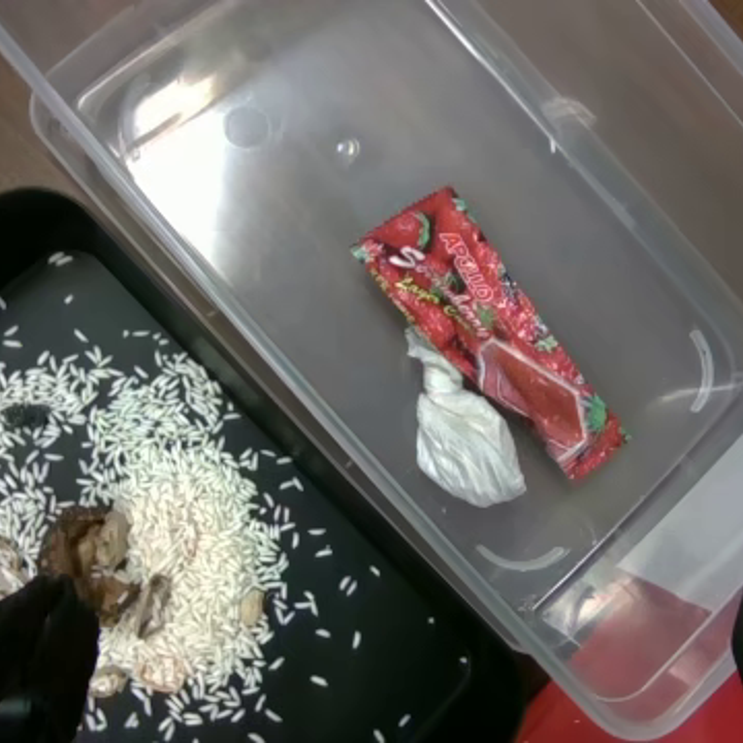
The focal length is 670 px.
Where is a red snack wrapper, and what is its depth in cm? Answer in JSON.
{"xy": [430, 259], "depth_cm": 28.2}
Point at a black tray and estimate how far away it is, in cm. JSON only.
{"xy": [430, 669], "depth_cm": 27.9}
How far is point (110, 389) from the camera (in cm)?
27.0
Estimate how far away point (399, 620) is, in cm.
27.9
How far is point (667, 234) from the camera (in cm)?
31.8
